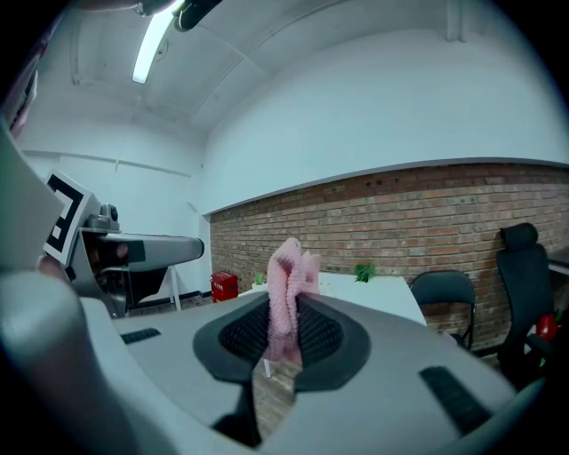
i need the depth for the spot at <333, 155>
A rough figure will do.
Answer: 81 cm.
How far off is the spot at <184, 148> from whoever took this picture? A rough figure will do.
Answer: 186 cm.
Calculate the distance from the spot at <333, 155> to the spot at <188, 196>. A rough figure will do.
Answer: 225 cm.
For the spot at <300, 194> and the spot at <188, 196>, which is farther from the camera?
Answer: The spot at <188, 196>.
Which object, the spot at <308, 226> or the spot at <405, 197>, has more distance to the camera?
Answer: The spot at <308, 226>.
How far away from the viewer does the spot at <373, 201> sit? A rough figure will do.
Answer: 78 cm.
